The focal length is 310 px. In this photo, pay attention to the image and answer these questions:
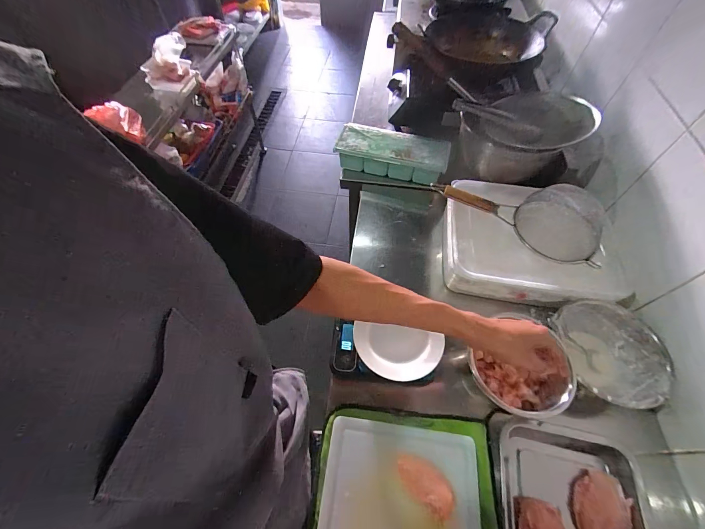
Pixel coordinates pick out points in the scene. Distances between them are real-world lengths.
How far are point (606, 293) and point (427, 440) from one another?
440mm

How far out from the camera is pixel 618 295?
0.60m

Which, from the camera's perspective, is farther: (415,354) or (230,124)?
(230,124)

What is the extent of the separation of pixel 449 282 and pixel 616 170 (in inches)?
18.33

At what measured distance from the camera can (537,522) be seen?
460mm

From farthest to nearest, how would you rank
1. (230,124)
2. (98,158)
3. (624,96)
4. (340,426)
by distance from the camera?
(230,124) → (624,96) → (340,426) → (98,158)

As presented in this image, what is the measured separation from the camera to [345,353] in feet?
1.95

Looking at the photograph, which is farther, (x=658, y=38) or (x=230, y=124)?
(x=230, y=124)

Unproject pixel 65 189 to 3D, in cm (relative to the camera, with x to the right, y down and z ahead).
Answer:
(-15.0, -3.9, 16.2)

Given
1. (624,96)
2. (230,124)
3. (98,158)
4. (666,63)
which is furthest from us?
(230,124)

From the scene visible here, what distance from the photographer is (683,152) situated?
588 mm

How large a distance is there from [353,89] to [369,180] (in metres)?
2.02

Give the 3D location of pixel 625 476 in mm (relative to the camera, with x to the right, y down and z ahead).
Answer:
(433, 336, 491)

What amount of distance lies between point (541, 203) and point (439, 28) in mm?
721

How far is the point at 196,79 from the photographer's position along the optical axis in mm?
1330

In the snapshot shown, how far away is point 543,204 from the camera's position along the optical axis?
2.233 ft

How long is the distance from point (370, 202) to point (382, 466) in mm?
644

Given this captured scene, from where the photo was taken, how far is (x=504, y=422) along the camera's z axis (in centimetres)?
55.2

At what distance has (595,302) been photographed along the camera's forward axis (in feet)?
1.97

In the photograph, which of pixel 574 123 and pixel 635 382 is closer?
pixel 635 382

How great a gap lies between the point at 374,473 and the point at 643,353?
52.7 centimetres

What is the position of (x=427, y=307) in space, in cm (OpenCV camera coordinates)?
(9.3, 5.3, 38.5)

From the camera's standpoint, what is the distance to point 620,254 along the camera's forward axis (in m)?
0.68
